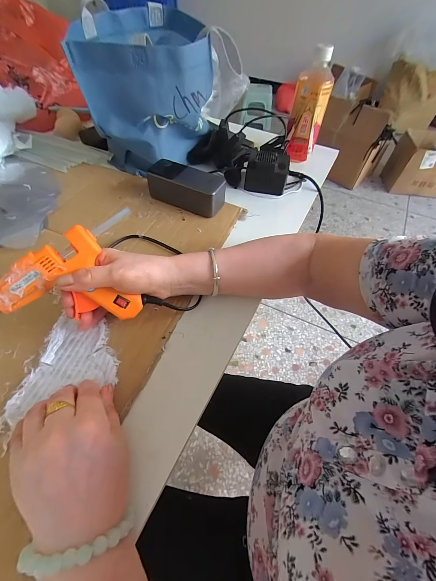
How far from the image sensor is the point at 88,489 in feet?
0.62

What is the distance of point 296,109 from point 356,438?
556 millimetres

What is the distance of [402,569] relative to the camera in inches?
5.46

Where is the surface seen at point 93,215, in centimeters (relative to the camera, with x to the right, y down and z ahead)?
(-21.3, -12.8, 44.1)

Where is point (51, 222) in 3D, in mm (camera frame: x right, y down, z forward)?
(-278, -113, 430)

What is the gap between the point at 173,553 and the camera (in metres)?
0.40

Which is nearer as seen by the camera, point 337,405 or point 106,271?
point 337,405

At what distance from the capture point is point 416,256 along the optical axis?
0.23 metres

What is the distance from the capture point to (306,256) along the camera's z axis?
32.2cm

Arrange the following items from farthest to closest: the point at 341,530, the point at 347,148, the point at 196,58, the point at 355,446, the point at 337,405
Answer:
the point at 347,148, the point at 196,58, the point at 337,405, the point at 355,446, the point at 341,530

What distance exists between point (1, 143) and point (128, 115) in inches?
11.84

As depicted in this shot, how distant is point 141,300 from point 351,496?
0.831ft

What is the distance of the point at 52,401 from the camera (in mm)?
218

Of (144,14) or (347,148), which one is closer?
(144,14)

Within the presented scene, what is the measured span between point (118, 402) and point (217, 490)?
0.82 m

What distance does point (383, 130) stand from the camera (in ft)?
5.43

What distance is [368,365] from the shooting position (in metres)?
0.22

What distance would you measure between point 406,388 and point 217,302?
0.21m

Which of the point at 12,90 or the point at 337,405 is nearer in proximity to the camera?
the point at 337,405

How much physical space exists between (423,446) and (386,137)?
2.18 metres

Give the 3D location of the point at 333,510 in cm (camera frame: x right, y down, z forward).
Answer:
(7.9, 15.0, 17.6)

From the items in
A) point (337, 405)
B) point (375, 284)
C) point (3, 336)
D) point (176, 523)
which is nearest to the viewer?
point (337, 405)

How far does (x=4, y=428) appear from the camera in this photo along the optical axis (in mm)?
249
